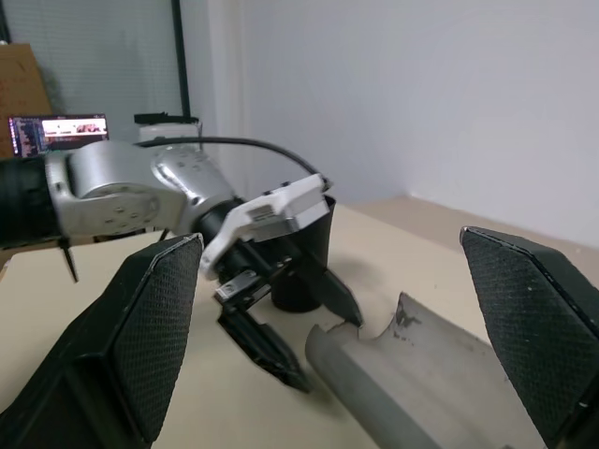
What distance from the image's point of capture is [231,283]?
0.802 feet

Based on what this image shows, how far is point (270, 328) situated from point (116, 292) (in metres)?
0.197

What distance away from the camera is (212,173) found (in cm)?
28.7

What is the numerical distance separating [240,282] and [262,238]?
3.3cm

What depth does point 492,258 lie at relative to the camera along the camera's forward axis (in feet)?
0.279

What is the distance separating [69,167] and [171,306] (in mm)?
218

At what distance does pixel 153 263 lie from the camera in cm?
7.4

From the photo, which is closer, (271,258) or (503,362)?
(503,362)

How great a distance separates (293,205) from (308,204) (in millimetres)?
11

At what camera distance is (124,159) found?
0.836 ft

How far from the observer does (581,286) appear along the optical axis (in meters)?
0.065

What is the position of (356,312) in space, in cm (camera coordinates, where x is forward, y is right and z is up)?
(29.4, 4.9, -7.1)

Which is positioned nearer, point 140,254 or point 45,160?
point 140,254

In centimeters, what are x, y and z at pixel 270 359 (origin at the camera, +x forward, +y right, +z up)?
(24.0, -1.6, -8.9)

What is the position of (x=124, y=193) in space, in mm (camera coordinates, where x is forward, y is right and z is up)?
(245, -114, 21)

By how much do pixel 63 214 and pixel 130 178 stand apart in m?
0.048

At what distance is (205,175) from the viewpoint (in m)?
0.281

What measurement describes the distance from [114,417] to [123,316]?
0.055 ft

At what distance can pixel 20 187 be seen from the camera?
8.96 inches

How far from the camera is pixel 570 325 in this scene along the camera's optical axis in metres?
0.061

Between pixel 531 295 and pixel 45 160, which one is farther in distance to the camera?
pixel 45 160
